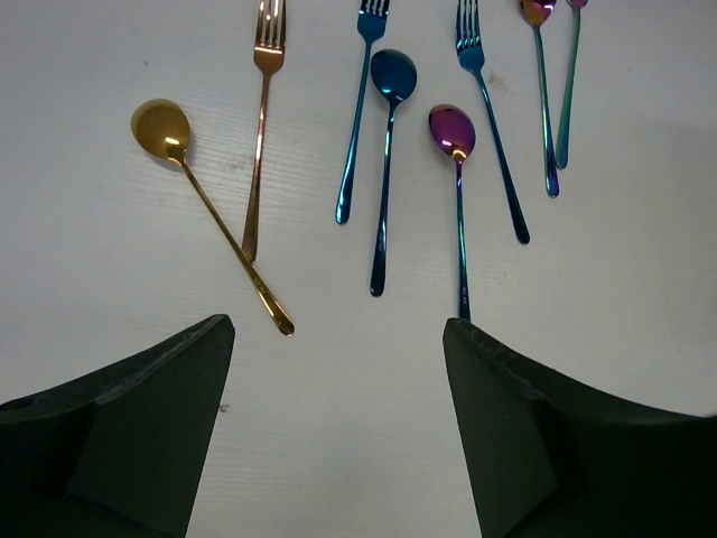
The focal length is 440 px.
the gold spoon @ 160,123 or the blue fork @ 370,21 closer to end-of-arm tool - the gold spoon
the gold fork @ 270,47 horizontal side vs hand - left
fingertip approach distance the purple spoon @ 452,128 - 237 millimetres
the gold fork @ 270,47 depth - 343 millimetres
